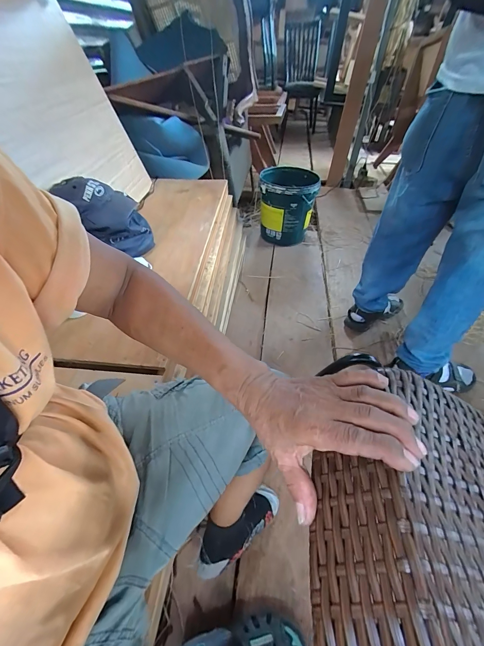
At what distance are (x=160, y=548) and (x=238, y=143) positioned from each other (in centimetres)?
183.5

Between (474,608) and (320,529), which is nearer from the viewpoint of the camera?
(474,608)

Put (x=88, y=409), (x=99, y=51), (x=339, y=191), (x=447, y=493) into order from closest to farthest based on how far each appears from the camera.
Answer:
(x=447, y=493)
(x=88, y=409)
(x=99, y=51)
(x=339, y=191)

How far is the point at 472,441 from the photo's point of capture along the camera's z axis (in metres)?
0.278

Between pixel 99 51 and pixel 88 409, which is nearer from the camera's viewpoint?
pixel 88 409

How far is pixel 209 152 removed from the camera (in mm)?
1452

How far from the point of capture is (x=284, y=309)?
48.91 inches

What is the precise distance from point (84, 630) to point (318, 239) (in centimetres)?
171.9

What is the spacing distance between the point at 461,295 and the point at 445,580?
2.233 feet

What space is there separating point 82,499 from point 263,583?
1.834 feet

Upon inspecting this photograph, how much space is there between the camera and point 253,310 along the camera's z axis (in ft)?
4.174

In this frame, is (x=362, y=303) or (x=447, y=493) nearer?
(x=447, y=493)

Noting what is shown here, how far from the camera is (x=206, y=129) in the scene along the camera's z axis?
1.401 m

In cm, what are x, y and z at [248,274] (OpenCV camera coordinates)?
(3.4, -23.8, 146.0)

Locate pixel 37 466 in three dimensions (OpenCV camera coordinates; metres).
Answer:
(-0.172, 0.120, 0.248)

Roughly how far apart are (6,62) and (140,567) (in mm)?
1101

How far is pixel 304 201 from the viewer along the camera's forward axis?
1.470 meters

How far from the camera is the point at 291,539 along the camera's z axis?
0.684 m

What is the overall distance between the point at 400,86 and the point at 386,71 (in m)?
0.172

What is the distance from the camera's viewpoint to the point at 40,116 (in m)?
0.942

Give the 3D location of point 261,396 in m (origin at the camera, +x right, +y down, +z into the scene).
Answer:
(0.019, 0.071, 0.284)

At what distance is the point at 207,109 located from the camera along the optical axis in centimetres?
135.3

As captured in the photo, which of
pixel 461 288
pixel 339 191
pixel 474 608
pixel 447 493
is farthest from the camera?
pixel 339 191
